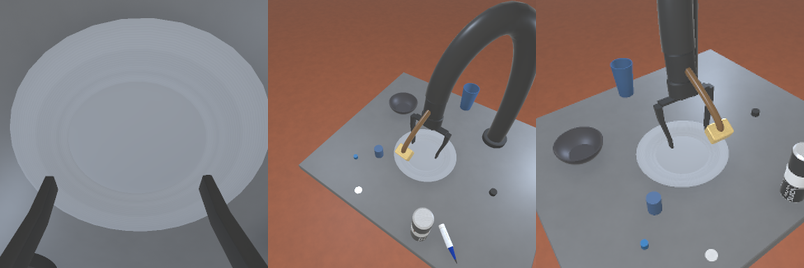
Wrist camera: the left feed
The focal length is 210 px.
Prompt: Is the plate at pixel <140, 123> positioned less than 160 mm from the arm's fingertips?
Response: Yes.

